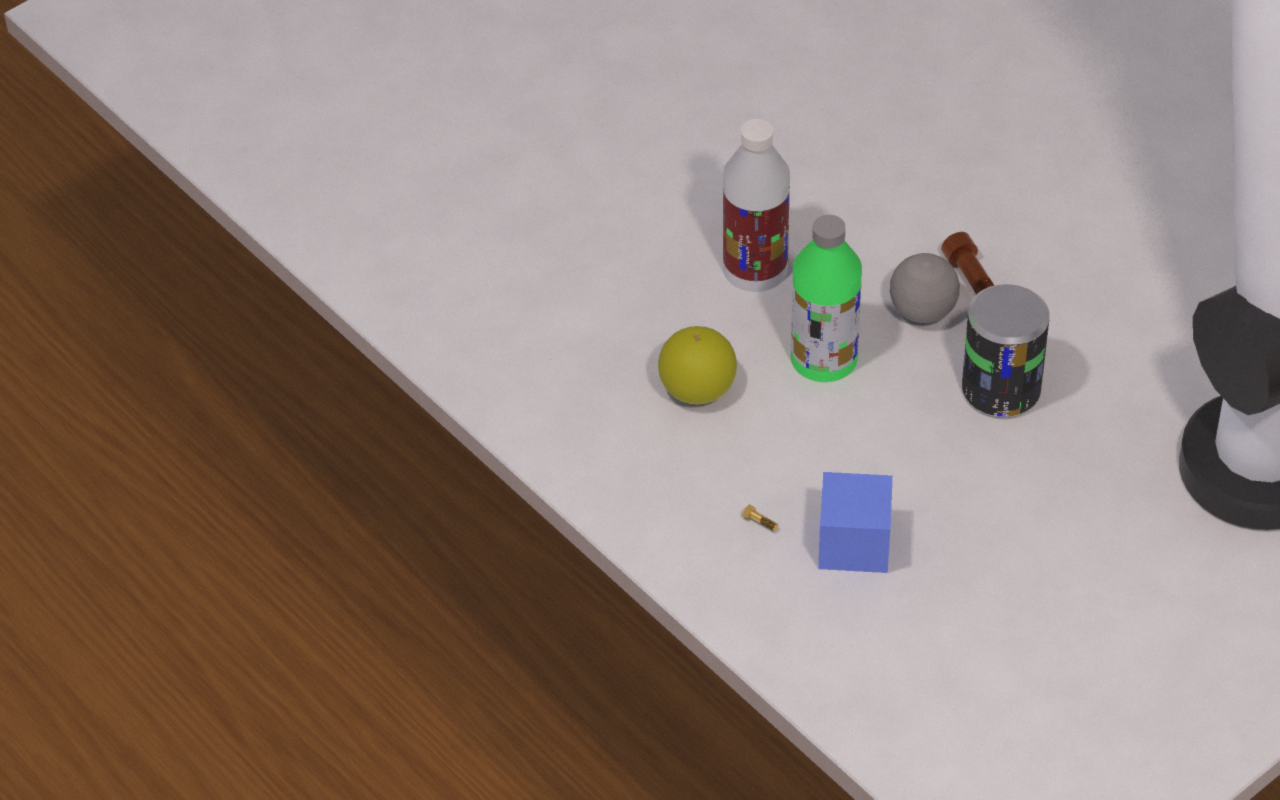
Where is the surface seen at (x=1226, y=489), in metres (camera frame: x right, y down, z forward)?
(0.526, 0.080, 2.856)

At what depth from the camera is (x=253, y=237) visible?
10.282 ft

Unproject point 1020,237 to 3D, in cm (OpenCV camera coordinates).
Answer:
(37.2, -15.9, 311.3)

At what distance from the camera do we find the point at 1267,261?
2.68 meters

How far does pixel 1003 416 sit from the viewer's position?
116.37 inches

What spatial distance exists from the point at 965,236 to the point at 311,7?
759 millimetres

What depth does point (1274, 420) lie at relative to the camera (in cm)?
279.7

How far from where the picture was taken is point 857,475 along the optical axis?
9.315 ft

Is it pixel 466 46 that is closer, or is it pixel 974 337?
pixel 974 337

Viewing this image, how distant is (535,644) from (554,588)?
3.22 inches

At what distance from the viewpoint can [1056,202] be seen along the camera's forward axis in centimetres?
314.3

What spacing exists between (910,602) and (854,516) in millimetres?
93

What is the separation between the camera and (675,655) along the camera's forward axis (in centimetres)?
358.2

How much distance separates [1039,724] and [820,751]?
0.19 metres

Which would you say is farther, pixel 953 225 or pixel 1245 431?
pixel 953 225

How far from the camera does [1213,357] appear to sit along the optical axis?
2.78 m

